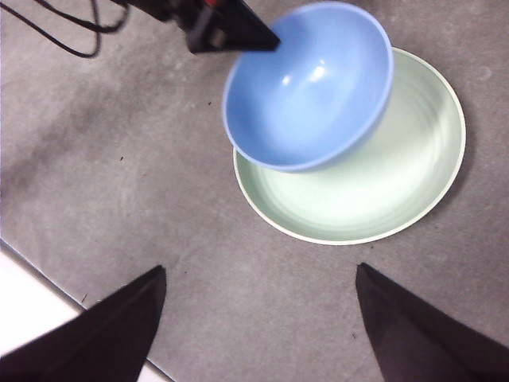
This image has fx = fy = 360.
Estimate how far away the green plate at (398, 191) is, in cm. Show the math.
Real size ≈ 18.7 cm
Edge pixels: (267, 222), (458, 100)
Size in pixels = √((458 - 267)² + (222 - 100)²) = 227 px
Distance = focal length × real size / size in pixels = 360 × 18.7 / 227 = 29.7 cm
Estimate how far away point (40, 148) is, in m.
0.467
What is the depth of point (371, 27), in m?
0.270
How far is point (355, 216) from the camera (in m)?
0.307
